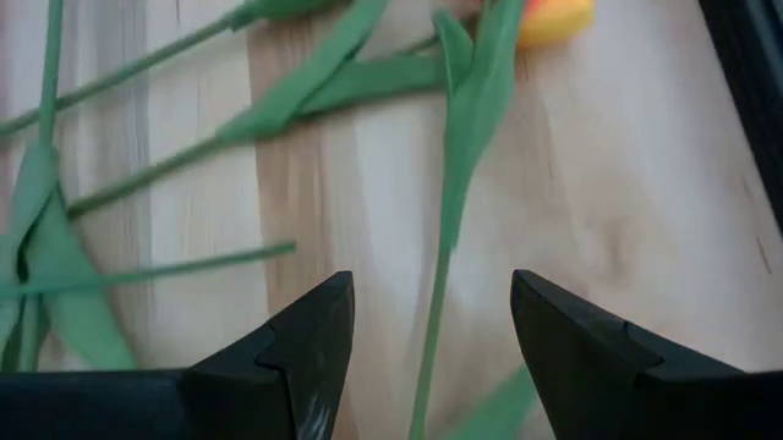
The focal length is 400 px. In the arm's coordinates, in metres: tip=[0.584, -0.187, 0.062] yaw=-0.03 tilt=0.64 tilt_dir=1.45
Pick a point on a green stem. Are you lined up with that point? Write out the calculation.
Green stem: pixel (443, 262)
Going straight down, the gripper lands at: (416, 303)
Error right in the image: about 0.011 m
Error up in the image: about 0.015 m
Image right, in the arm's axes = (cos(yaw), sin(yaw)) = (cos(-0.03), sin(-0.03)) = (1.000, -0.030)
Image up, in the arm's axes = (-sin(yaw), cos(yaw)) = (0.030, 1.000)
Move = error right * image right + error up * image up = 0.011 * (1.000, -0.030) + 0.015 * (0.030, 1.000) = (0.011, 0.015) m
Target = tip + move = (0.584, -0.187) + (0.011, 0.015) = (0.595, -0.172) m
Distance to move = sqrt(0.011^2 + 0.015^2) = 0.019 m
Lined up (within 0.02 m)? 0.019 < 0.02, so yes
